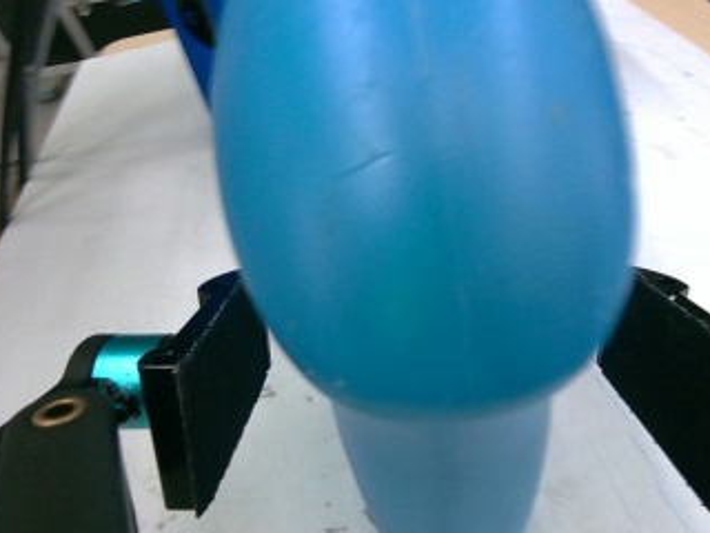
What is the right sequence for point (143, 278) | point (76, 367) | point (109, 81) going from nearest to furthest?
point (76, 367) < point (143, 278) < point (109, 81)

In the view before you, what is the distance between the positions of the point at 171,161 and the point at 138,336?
292 millimetres

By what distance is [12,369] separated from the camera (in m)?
0.241

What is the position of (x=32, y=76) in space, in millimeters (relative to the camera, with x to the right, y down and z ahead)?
(-193, -114, 299)

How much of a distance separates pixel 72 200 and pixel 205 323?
304mm

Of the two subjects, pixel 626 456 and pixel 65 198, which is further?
pixel 65 198

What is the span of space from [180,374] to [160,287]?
0.686 ft

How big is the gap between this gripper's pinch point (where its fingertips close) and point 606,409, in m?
0.119

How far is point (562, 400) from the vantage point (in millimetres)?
187

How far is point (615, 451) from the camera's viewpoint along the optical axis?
172 millimetres

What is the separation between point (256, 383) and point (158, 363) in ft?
0.087

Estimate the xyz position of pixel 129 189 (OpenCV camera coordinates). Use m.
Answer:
(-0.148, -0.051, 0.327)

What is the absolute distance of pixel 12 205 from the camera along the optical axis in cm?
33.8

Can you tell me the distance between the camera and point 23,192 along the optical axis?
13.57 inches

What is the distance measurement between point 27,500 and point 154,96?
16.51 inches

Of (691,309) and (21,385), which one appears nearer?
(691,309)

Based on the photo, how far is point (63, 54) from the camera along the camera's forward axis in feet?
6.414

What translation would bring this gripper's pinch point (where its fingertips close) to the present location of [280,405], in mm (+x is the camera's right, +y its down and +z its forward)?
(-47, 52, 94)

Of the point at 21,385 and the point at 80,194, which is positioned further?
the point at 80,194

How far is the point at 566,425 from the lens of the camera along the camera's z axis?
0.593 ft

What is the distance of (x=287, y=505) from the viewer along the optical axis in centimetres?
17.9

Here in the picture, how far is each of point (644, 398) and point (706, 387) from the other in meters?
0.016

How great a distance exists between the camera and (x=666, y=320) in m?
0.080

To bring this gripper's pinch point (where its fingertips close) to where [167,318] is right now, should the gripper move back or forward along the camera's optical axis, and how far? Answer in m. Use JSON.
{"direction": "forward", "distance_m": 0.136}

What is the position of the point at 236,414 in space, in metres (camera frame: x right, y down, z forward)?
(-0.020, 0.026, 0.085)

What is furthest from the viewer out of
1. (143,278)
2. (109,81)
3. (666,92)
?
(109,81)

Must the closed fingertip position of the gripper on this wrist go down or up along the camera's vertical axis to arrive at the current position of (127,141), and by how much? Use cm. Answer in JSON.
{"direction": "up", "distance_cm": 10.0}
